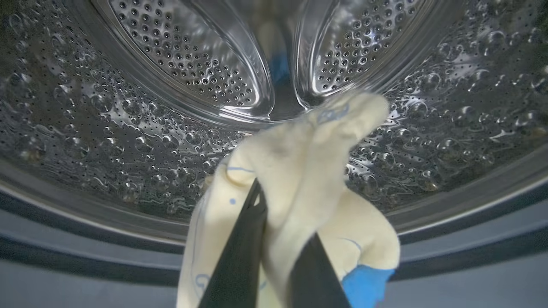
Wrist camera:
How far apart, point to point, are the surface at (90, 226) and the surface at (426, 270), in millimeters?

~235 mm

How far apart, point to point, are the surface at (117, 244) and the surface at (165, 282), in millimeters?

~43 mm

How far apart, point to point, are the surface at (81, 243) and the surface at (128, 259), in millimeters?

~31 mm

At what distance from the camera does the surface at (81, 243) appear, in millimeters?

~122 mm

How far back from the lens is the surface at (128, 259), in millimeters?

~140 mm

